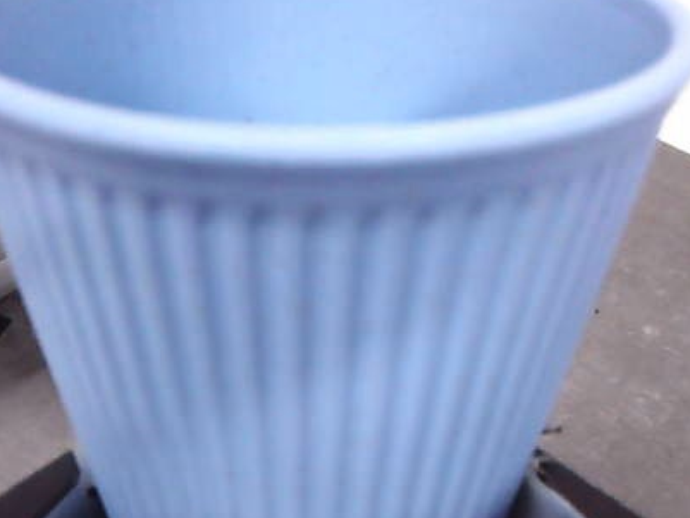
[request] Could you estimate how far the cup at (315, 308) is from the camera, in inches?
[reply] 2.4
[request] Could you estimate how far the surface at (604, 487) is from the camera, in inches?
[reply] 18.3
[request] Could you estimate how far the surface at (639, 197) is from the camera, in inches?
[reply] 27.2
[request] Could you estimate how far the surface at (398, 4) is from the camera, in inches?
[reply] 4.4
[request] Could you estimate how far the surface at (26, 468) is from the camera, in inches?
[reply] 15.9
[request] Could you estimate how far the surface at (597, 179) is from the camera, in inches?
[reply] 2.5
